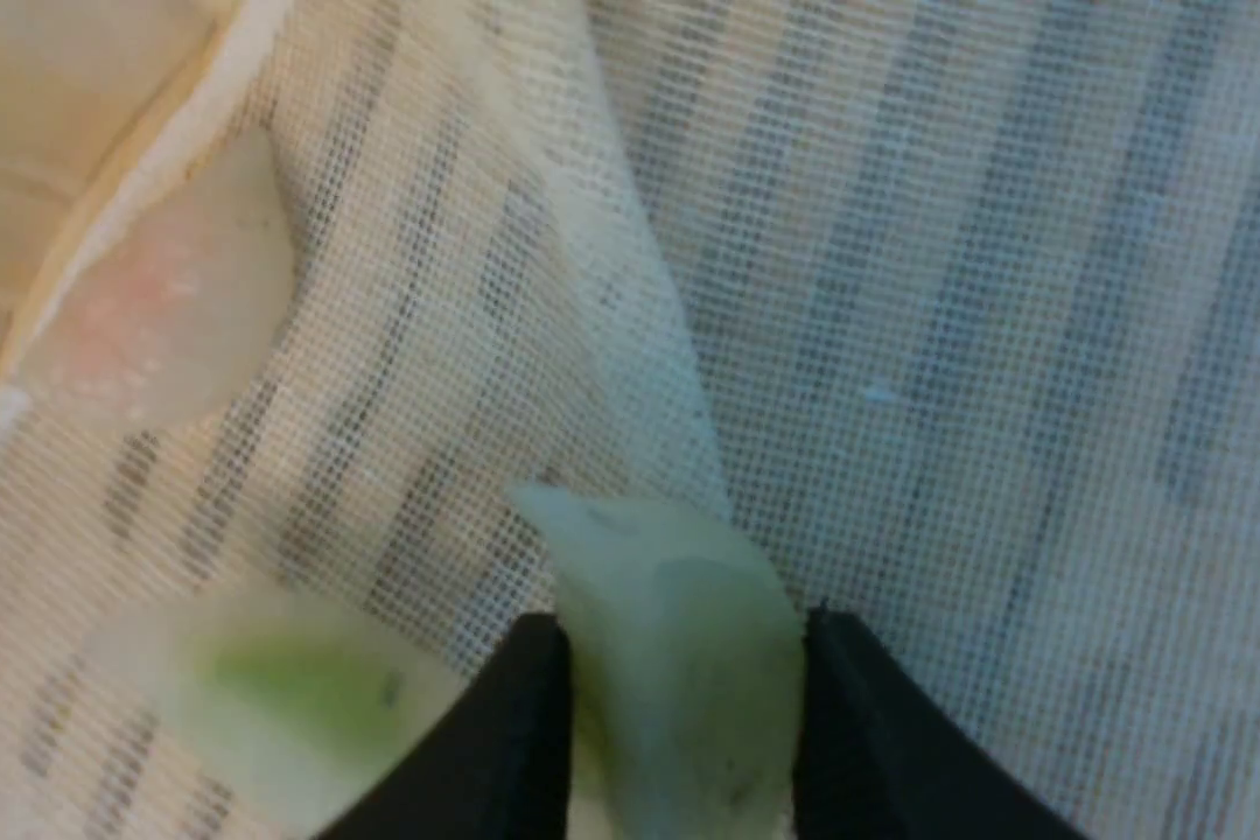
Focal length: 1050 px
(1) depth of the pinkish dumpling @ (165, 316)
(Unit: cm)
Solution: 12.8 cm
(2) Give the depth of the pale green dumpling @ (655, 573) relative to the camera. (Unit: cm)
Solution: 11.5 cm
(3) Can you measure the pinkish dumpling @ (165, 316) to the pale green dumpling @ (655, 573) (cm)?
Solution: 6.8 cm
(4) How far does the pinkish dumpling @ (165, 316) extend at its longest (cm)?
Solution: 3.7 cm
